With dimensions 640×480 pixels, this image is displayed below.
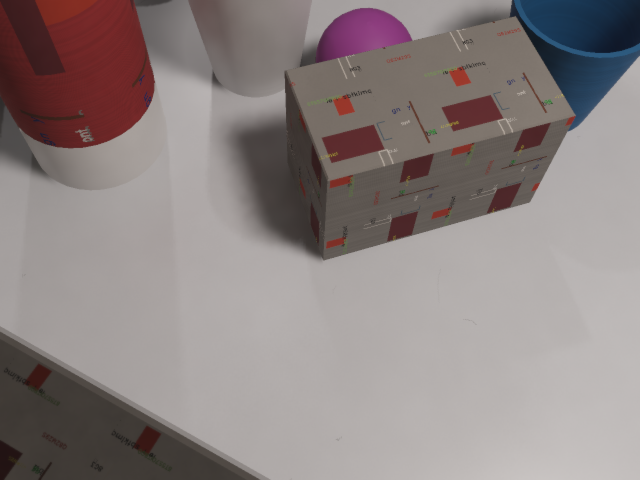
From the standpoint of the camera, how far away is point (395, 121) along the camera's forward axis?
1.091 ft

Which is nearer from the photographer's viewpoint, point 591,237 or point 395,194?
point 395,194

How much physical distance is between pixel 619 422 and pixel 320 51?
0.802ft

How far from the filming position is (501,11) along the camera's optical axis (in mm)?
474

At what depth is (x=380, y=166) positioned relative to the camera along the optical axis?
32.2 centimetres

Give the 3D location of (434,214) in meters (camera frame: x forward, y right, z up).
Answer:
(0.380, 0.059, 0.013)

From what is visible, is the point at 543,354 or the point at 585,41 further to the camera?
the point at 585,41

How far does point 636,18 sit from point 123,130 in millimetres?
276

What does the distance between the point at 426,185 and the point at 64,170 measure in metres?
0.191

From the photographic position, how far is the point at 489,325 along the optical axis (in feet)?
1.219

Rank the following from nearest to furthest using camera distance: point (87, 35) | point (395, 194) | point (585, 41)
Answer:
point (87, 35) → point (395, 194) → point (585, 41)

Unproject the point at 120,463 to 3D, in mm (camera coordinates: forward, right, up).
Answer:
(1181, -322, -360)

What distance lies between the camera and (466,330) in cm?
37.0

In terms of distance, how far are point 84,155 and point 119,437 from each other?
92.6 centimetres

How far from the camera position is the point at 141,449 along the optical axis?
119.2 cm

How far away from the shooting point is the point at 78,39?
0.311 meters

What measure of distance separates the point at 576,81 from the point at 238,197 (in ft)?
0.617

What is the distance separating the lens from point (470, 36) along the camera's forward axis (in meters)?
0.358

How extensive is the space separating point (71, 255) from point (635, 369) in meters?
0.293

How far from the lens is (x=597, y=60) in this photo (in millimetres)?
357

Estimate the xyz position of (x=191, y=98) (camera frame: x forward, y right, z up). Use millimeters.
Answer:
(436, -77, 84)

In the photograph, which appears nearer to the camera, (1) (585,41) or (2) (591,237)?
(2) (591,237)

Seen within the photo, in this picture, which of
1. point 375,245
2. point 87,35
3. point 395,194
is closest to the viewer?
point 87,35
